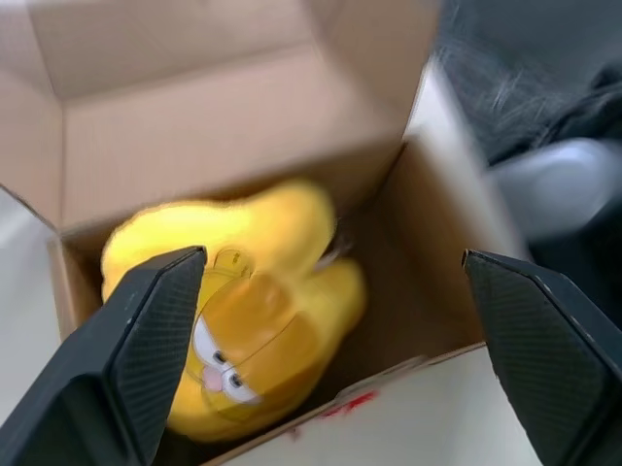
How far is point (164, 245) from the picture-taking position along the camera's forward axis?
14.1cm

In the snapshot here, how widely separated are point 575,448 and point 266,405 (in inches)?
4.23

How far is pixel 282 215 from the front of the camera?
0.509 ft

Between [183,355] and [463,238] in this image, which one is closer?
[183,355]

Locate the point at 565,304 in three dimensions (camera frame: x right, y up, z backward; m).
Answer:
(0.045, -0.012, -0.067)

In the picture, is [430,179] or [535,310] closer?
[535,310]

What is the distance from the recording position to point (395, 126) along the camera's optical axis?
0.185 metres

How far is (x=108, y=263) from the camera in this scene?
14.1 cm

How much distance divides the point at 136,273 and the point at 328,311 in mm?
98

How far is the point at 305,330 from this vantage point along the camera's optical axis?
0.494 ft

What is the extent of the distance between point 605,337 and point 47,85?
0.260m

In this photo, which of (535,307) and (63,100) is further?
(63,100)

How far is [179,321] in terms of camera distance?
8.0 cm

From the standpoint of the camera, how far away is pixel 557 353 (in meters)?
0.066

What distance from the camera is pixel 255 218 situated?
0.152m

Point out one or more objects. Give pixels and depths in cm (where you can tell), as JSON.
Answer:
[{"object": "plush", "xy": [242, 320], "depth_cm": 14.6}, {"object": "red tape", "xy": [352, 402]}]

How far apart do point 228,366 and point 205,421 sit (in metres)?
0.024

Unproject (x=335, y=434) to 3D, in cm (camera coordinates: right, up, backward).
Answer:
(1.0, -8.2, -15.7)
